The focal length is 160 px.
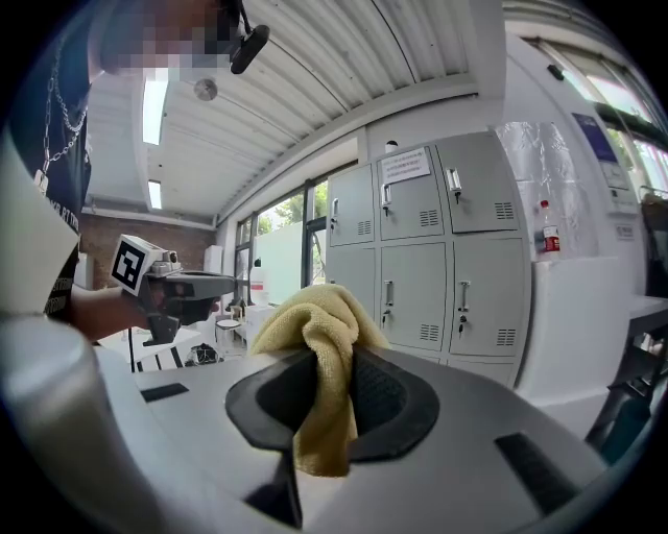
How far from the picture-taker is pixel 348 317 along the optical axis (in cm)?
10.1

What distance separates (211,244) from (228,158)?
3203mm

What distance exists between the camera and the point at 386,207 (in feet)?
2.166

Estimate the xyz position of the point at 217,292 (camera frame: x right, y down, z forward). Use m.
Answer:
(-0.176, 0.041, 0.201)

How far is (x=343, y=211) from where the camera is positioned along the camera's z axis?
0.823 m

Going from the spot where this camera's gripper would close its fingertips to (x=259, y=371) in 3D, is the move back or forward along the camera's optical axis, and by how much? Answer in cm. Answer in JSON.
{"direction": "back", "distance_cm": 4.7}

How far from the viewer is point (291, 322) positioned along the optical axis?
91 millimetres

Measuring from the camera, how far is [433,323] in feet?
1.739

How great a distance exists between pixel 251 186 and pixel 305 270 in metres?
1.960

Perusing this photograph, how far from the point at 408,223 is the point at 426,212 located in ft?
0.285

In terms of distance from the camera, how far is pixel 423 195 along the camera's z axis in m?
0.582

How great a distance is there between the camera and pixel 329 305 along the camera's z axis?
0.100 meters

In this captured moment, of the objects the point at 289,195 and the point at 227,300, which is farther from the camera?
the point at 227,300

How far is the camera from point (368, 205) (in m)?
0.735

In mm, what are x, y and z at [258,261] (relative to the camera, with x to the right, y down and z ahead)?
(-1525, -77, 2916)

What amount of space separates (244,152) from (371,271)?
96.31 inches

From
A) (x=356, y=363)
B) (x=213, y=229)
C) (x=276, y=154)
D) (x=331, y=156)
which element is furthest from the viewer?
(x=213, y=229)

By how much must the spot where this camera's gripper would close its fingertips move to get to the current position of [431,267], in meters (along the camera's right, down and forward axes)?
(0.375, -0.044, 0.447)

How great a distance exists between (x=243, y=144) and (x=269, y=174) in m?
0.579

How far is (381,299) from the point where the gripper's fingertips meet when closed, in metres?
0.608

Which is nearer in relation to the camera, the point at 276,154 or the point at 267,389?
the point at 267,389

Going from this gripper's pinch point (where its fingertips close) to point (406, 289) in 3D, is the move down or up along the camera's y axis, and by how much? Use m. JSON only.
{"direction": "down", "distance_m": 0.046}

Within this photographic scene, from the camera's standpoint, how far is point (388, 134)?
1.141m

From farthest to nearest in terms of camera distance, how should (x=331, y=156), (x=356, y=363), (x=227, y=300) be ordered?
(x=227, y=300) > (x=331, y=156) > (x=356, y=363)

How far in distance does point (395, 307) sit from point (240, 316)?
284.4 cm

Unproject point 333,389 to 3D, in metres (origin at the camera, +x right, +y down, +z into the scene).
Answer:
(-0.002, 0.079, 0.085)

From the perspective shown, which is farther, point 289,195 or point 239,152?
point 289,195
